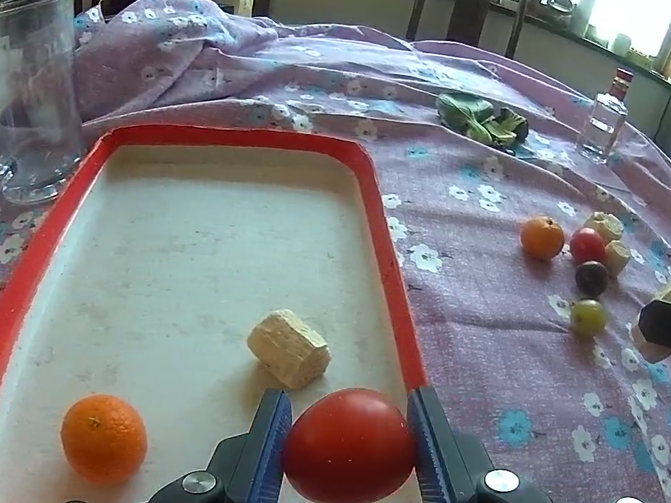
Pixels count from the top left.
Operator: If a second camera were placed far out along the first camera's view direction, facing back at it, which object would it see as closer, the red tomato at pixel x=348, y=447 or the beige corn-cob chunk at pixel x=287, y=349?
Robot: the beige corn-cob chunk
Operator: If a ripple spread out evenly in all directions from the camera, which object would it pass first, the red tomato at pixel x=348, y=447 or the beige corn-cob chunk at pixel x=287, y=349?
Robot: the red tomato
